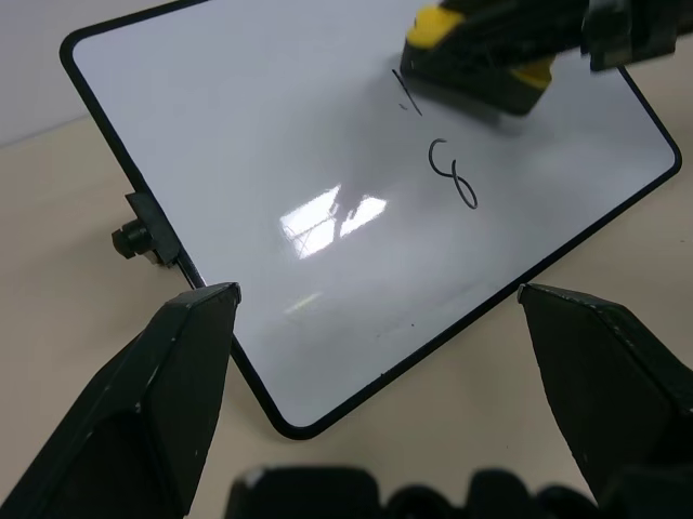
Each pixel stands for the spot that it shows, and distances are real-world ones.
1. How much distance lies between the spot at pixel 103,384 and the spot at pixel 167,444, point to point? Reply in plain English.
Somewhere around 0.5 inches.
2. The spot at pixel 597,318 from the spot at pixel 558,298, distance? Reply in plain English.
Roughly 0.5 inches.
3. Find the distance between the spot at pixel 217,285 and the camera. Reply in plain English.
Looks like 4.2 inches.
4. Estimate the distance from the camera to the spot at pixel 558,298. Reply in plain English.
Looks like 3.4 inches.
